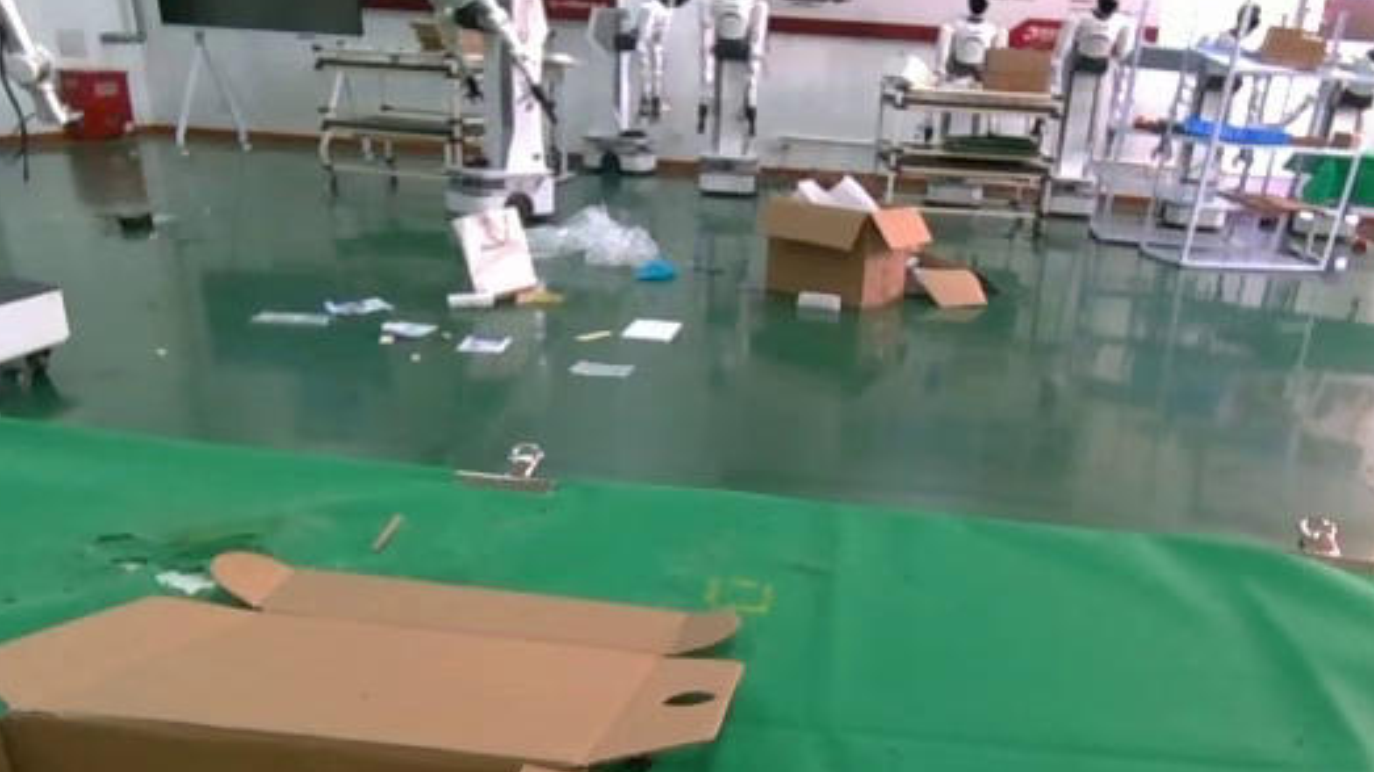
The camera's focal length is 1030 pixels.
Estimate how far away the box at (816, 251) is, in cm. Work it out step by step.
Physical size: about 57.2 cm
Edges: (767, 247), (908, 259)
Size in pixels = sqrt((908 - 767)^2 + (259 - 247)^2) = 142 px
Distance from the camera = focal length * physical size / size in pixels = 1030 * 57.2 / 142 = 414.9 cm
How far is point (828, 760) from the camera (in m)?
0.49
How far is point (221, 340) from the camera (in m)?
3.28
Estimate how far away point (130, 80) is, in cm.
572.1
